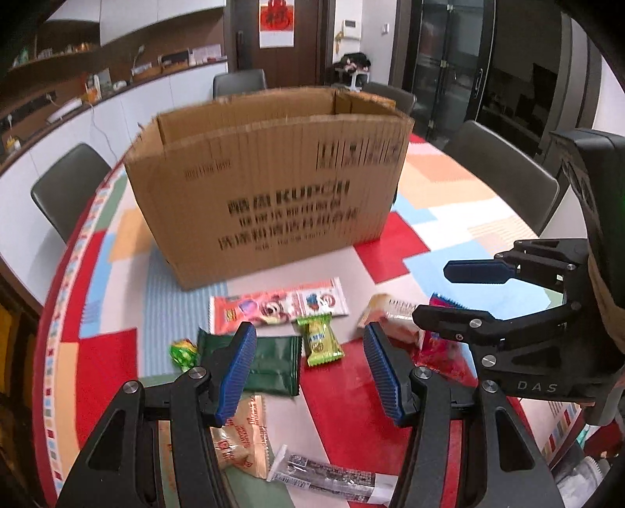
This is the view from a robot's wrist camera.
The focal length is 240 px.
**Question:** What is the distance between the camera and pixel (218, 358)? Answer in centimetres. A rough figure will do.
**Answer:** It's 9 centimetres away.

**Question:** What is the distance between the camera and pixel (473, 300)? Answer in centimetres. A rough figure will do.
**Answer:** It's 23 centimetres away.

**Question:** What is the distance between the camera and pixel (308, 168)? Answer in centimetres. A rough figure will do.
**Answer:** It's 17 centimetres away.

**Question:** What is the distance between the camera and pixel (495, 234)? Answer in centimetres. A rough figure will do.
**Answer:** It's 31 centimetres away.

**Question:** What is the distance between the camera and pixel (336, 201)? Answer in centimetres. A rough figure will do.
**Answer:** It's 21 centimetres away.

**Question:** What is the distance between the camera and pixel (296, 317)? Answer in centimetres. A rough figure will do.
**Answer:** It's 20 centimetres away.

